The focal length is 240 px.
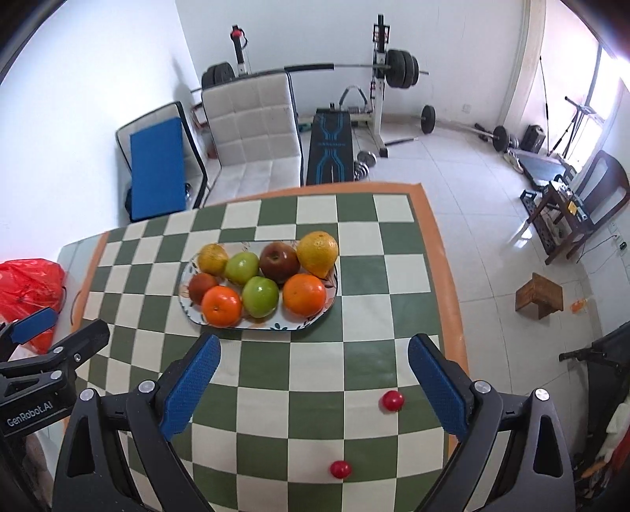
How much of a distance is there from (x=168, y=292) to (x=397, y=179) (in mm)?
1605

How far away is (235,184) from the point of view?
1018mm

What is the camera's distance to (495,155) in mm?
1747

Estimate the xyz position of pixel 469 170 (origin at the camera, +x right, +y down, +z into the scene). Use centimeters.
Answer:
(132.0, -81.6, 161.5)

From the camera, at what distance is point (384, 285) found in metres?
0.40

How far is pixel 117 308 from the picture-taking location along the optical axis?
415 millimetres

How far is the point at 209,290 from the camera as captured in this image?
1.120 feet

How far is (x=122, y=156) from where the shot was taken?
0.88m

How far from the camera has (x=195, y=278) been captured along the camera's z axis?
36.5 centimetres

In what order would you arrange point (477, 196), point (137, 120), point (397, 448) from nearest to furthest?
1. point (397, 448)
2. point (137, 120)
3. point (477, 196)

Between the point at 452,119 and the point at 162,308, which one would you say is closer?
the point at 162,308

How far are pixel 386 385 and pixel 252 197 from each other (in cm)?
48.1

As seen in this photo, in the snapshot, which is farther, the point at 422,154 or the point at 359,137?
the point at 359,137

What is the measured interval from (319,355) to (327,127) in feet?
5.64

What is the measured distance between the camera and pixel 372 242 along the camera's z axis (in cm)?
44.4

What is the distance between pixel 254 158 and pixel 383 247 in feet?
2.94

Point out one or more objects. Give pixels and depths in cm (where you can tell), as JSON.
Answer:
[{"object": "oval patterned plate", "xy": [184, 291], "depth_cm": 39.6}, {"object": "wooden stool", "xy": [538, 295]}]

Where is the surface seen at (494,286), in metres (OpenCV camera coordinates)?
(1.059, 0.110, 1.125)
